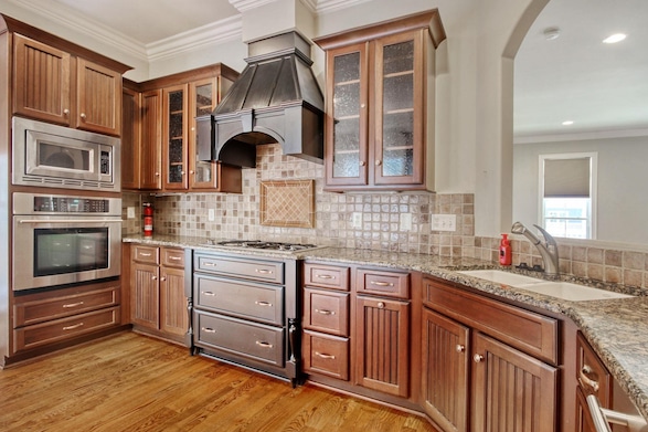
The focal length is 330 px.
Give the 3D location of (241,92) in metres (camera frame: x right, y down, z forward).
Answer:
(-0.67, -1.01, 2.72)

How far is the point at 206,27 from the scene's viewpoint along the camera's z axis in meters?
3.39

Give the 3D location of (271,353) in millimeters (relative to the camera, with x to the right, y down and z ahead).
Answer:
(-374, 972, 2347)

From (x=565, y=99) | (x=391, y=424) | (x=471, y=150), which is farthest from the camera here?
(x=565, y=99)

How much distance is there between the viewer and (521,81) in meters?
3.91

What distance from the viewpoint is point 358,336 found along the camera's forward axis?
6.76ft

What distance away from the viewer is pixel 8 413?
1.99 meters

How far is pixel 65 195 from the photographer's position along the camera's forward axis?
9.04 ft

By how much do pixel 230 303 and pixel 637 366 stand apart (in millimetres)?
2331

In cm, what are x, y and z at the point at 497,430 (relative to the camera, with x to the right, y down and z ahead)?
(74, 91, 137)

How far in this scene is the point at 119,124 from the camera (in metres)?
3.12

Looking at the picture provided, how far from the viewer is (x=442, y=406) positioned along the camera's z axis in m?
1.71

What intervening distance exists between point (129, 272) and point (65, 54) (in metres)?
1.93

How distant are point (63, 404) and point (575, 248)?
10.1 ft

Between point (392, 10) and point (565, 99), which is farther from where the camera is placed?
point (565, 99)

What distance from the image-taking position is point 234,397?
217cm

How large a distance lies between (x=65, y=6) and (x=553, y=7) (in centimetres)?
419

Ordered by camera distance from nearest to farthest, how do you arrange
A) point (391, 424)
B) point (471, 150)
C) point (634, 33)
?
point (391, 424)
point (471, 150)
point (634, 33)

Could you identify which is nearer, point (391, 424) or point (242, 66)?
point (391, 424)

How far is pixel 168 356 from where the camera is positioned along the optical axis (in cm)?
276

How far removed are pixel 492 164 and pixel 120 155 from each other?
3200 mm

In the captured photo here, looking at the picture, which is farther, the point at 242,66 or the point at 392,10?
the point at 242,66

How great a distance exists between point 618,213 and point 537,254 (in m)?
5.72
